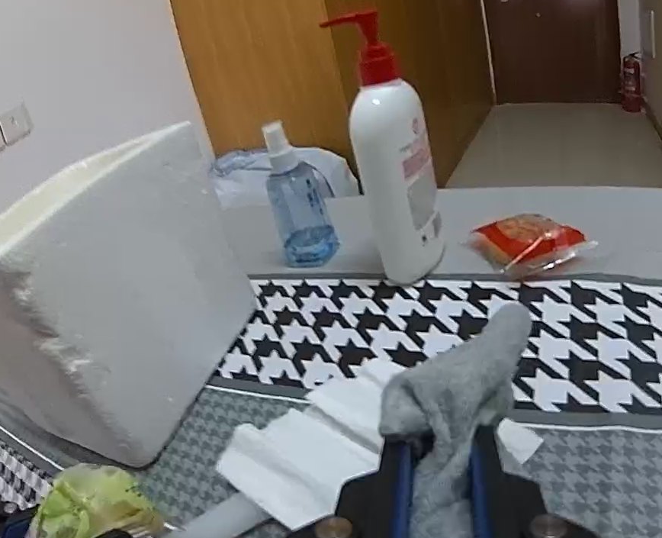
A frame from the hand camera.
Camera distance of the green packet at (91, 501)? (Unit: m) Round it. 0.14
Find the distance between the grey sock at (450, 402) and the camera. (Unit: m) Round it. 0.10
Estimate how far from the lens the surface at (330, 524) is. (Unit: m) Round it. 0.07
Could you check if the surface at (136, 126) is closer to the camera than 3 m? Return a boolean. true
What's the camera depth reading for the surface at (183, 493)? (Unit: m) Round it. 0.23
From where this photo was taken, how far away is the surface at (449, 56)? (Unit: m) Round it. 2.28
